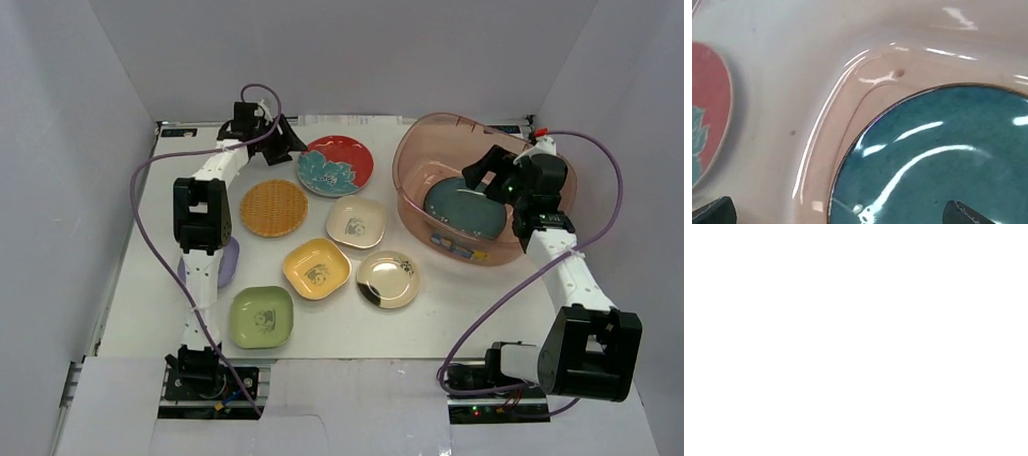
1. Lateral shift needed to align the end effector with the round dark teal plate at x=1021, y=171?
13.0cm right.
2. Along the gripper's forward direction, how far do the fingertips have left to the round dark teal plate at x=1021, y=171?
9.6cm.
